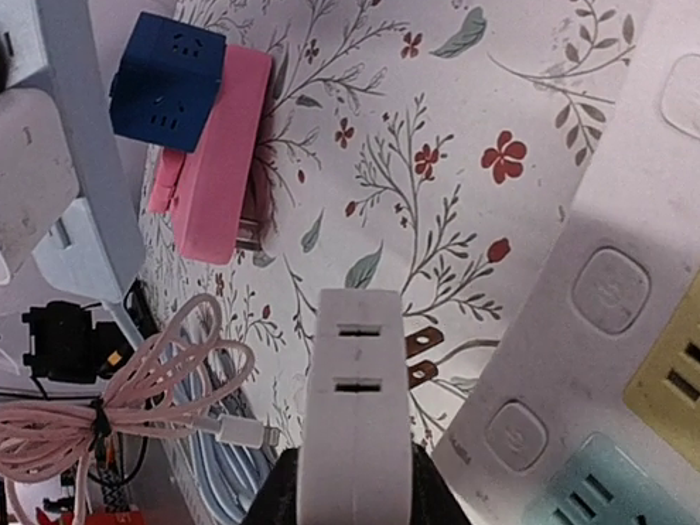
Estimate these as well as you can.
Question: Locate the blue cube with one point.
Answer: <167, 81>

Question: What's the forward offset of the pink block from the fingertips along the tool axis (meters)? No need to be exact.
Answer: To be level with the pink block, the gripper must still advance 0.20 metres.

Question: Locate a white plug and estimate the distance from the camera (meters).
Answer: <355, 378>, 0.08 metres

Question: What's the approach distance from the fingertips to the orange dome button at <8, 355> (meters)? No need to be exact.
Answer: I don't see the orange dome button anywhere in the frame.

